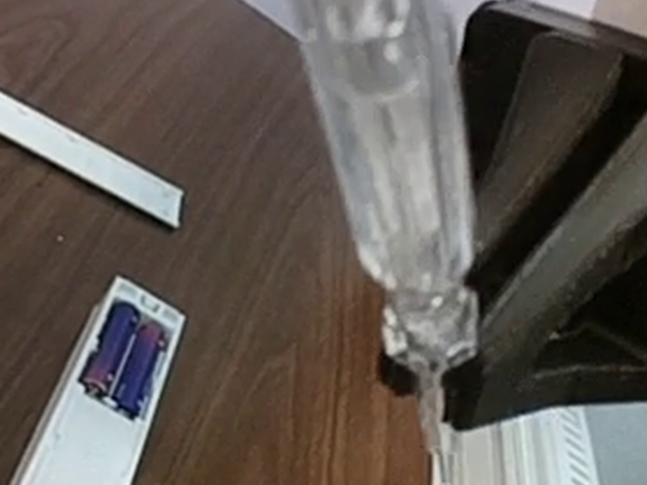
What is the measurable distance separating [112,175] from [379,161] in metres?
0.30

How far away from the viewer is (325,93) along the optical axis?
0.07 meters

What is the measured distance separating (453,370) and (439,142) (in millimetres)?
44

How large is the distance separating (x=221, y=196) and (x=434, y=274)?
1.075 ft

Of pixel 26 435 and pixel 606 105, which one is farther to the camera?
pixel 26 435

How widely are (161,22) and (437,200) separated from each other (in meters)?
0.48

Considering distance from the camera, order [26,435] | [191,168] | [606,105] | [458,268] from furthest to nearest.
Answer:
[191,168], [26,435], [606,105], [458,268]

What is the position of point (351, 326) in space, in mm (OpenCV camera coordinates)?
(14, 42, 394)

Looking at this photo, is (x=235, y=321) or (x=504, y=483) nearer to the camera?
(x=235, y=321)

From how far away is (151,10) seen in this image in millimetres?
528

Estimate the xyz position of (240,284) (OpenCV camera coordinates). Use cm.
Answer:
(-3.8, 1.9, 35.9)

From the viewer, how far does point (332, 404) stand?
0.34m

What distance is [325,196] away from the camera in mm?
484

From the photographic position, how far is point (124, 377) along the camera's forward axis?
24.3 cm

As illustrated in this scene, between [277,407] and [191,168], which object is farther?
[191,168]

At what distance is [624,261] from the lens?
0.392 ft

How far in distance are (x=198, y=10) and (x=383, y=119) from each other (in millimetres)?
552

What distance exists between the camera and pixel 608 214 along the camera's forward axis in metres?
0.12

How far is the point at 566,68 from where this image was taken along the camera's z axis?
14.4cm

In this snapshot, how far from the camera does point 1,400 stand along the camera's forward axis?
23.0 cm

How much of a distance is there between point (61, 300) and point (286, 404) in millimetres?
102

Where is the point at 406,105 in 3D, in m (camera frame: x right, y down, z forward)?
(0.007, -0.012, 0.067)

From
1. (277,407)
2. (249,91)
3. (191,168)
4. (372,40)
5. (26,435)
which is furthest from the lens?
(249,91)
